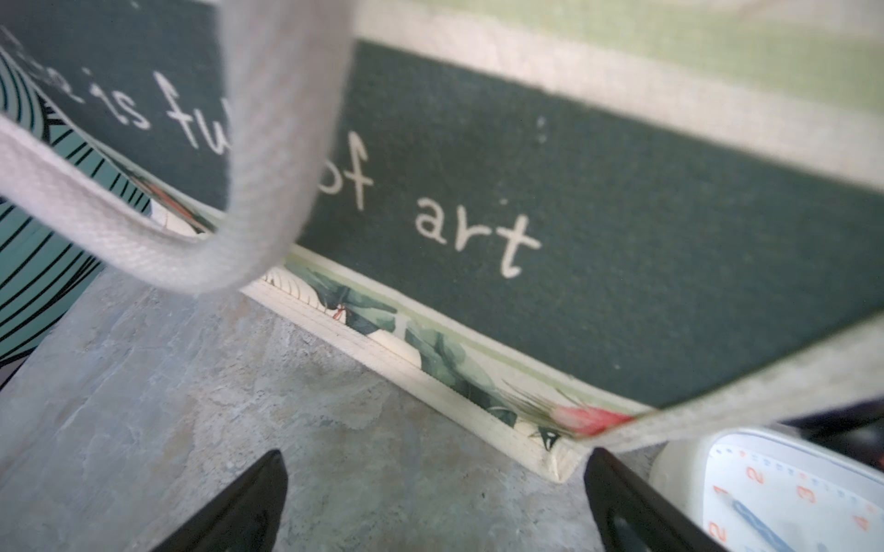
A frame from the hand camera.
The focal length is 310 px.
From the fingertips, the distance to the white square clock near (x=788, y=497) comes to 5.6 inches.
